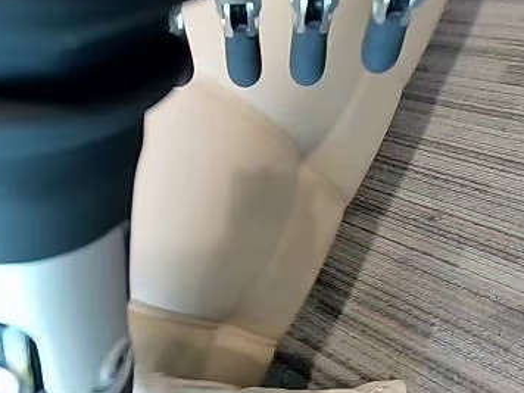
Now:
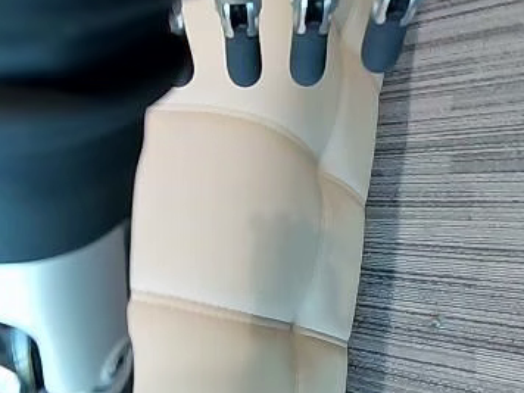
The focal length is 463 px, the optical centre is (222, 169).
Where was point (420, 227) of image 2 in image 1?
[448, 130]
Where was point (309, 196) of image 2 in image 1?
[354, 42]
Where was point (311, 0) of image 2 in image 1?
on the gripper
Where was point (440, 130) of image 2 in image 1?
[504, 40]
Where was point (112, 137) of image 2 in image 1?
on the gripper
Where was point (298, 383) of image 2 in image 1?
[289, 209]
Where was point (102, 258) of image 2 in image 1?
on the gripper
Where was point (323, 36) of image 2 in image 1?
on the gripper
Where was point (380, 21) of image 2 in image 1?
on the gripper
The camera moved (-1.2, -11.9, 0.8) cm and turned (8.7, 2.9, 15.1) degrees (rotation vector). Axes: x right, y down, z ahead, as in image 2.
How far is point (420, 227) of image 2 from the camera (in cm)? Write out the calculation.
In image 1: (448, 130)
Lens distortion: small
With the camera's turn undone = (448, 130) rotated by (-8.7, -2.9, -15.1) degrees = (410, 147)
Shift in y = 147 - 227 = -80 px
Pixels from centre = 147 - 169 = -22 px
Depth = (focal length * move down - pixels from centre * move ahead) / shift = (463 * (-11.9) - (-22) * 0.8) / (-80) = (-5509.7 - (-17.6)) / (-80) = -5492.1 / (-80) = 68.7 cm
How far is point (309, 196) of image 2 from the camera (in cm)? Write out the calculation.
In image 1: (354, 42)
Lens distortion: small
With the camera's turn undone = (354, 42) rotated by (-8.7, -2.9, -15.1) degrees = (298, 90)
Shift in y = 90 - 196 = -106 px
Pixels from centre = 90 - 169 = -79 px
Depth = (focal length * move down - pixels from centre * move ahead) / shift = (463 * (-11.9) - (-79) * 0.8) / (-106) = (-5509.7 - (-63.2)) / (-106) = -5446.5 / (-106) = 51.4 cm
